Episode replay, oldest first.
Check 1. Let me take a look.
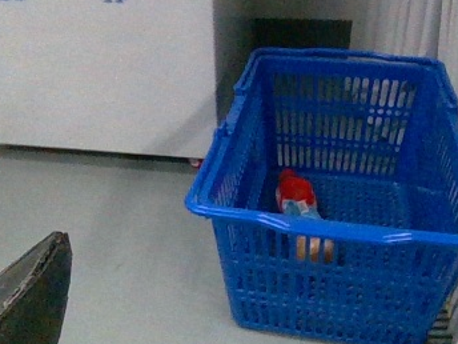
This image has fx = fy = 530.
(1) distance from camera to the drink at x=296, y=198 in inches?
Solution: 34.2 inches
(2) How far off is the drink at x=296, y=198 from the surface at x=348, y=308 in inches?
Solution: 9.3 inches
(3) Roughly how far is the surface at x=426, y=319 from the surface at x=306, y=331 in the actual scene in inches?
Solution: 6.1 inches
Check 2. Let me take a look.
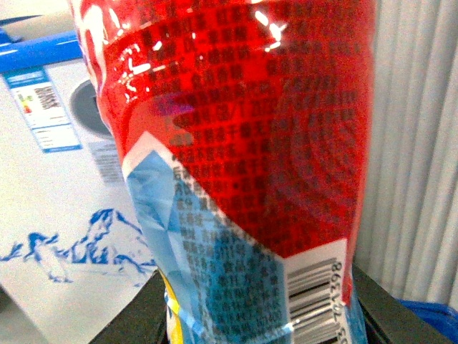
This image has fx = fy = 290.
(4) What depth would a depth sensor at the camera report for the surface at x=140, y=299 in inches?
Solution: 2.7 inches
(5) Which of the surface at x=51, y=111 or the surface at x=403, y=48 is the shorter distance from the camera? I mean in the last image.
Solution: the surface at x=51, y=111
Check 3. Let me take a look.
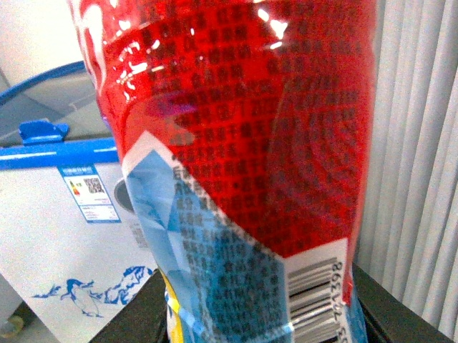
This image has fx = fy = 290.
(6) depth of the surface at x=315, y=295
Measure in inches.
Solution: 2.6 inches
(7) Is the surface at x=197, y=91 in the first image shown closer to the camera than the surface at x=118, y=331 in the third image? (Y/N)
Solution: N
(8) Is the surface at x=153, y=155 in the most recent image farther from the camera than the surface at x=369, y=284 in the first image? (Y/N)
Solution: N
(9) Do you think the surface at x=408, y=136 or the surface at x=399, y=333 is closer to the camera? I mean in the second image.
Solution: the surface at x=399, y=333
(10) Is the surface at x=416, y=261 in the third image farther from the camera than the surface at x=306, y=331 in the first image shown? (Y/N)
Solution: N
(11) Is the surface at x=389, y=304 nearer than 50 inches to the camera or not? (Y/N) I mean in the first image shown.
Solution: Y
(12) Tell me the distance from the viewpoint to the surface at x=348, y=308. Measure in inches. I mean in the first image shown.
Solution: 26.5 inches
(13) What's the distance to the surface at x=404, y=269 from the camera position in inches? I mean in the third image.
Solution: 24.7 inches
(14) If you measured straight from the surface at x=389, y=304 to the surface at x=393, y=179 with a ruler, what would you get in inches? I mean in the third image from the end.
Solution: 13.6 inches
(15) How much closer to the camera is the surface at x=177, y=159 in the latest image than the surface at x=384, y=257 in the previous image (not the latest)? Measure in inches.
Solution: 25.6 inches
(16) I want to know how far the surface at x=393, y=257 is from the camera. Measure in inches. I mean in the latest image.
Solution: 25.9 inches
